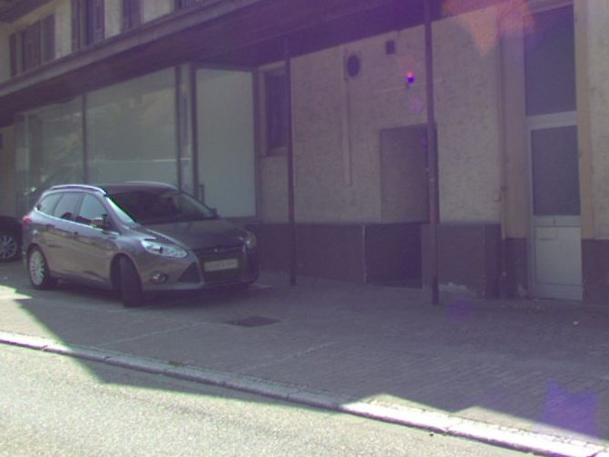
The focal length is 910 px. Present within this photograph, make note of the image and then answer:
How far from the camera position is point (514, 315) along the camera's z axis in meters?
9.27

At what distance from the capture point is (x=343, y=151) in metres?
13.3

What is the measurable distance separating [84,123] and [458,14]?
9.80 metres

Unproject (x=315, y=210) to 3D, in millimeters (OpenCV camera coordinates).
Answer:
(188, -269, 14082)

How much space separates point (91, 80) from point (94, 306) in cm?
618

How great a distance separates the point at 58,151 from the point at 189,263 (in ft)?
41.8

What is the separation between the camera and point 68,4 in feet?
74.8

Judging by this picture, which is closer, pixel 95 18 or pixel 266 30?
pixel 266 30

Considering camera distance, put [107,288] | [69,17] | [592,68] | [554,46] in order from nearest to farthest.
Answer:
[592,68] → [554,46] → [107,288] → [69,17]

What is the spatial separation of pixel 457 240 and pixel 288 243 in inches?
147

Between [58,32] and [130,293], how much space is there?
13.8 meters

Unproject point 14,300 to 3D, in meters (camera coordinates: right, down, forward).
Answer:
(-3.82, 0.91, 12.85)

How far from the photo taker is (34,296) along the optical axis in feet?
42.9

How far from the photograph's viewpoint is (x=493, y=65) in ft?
35.2

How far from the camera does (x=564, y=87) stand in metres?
10.1

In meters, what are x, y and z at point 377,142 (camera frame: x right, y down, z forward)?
(1.03, -1.18, 12.72)

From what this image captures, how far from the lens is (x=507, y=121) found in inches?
414

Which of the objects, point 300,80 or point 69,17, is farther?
point 69,17

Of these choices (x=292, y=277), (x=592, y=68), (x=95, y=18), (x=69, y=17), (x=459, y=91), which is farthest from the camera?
(x=69, y=17)

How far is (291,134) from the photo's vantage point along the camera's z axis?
14478 mm

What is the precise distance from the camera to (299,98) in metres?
14.2

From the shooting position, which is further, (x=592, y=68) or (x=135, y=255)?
(x=135, y=255)

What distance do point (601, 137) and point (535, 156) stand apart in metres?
1.22
